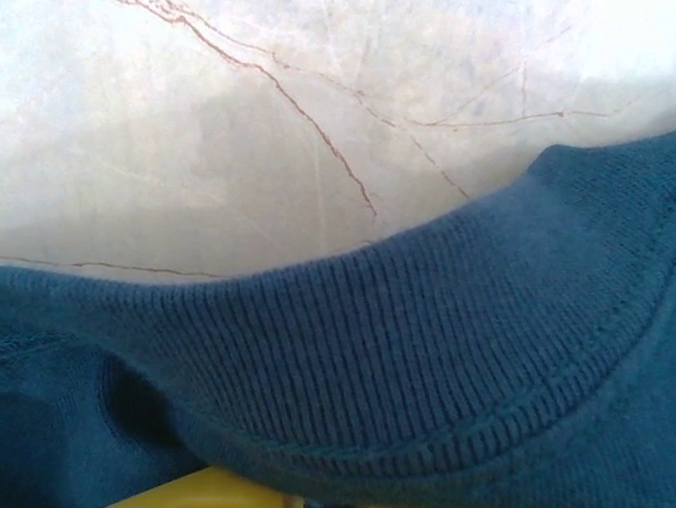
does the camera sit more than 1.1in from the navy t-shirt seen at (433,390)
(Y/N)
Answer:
Y
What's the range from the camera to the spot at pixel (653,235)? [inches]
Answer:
Roughly 2.9in.
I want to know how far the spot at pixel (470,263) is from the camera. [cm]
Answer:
About 6.5cm from the camera.
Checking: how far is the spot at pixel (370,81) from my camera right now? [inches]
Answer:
Approximately 3.1in.
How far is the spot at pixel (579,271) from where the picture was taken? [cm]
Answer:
Approximately 6.7cm.
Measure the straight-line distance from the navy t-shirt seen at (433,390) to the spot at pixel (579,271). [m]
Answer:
0.027m or so.
